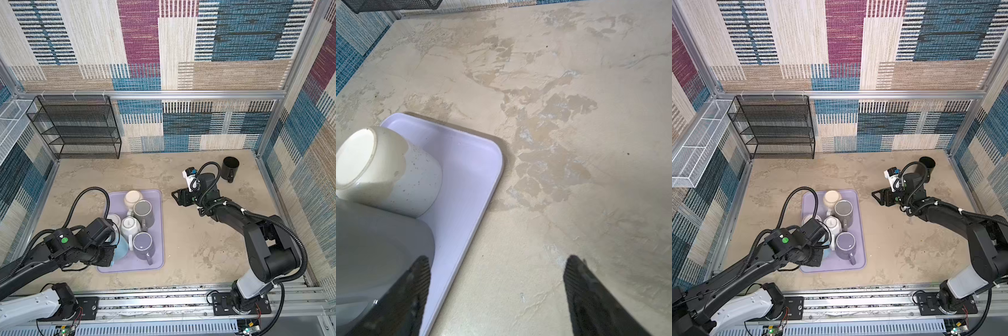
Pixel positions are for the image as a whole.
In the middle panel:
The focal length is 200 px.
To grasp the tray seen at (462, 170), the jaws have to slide left.
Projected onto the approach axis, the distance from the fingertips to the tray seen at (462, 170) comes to 169 millimetres.
